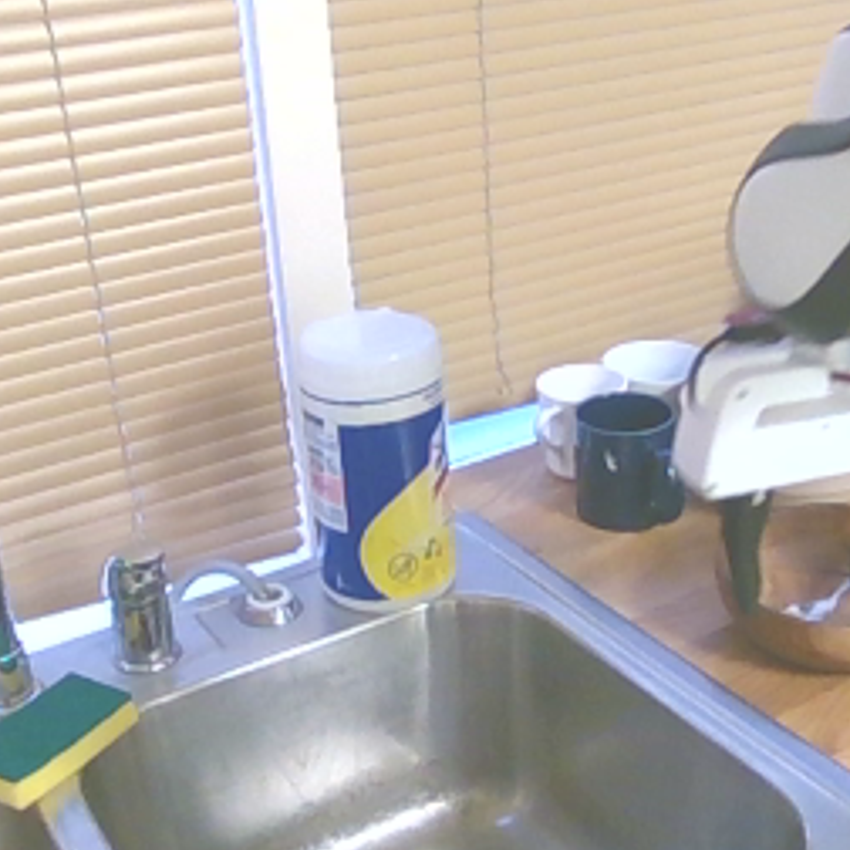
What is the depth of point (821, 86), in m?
0.687
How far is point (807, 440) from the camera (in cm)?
75.0
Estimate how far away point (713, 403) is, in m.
0.722
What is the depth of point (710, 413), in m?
0.725
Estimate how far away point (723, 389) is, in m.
0.717
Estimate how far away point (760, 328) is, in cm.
72.3
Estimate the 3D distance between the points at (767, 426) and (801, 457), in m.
0.035
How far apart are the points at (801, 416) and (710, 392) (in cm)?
5.8
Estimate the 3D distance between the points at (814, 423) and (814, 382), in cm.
2.6
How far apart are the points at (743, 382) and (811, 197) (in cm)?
16.7
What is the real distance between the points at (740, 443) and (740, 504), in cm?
5.7
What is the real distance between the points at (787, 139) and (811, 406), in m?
0.199
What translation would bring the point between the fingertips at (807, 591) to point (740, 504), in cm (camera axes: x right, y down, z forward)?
-5.4, -5.9, -5.2
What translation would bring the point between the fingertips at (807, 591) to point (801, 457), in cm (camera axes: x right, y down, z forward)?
-2.5, -8.8, -7.5
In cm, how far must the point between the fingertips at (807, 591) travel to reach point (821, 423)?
13.4
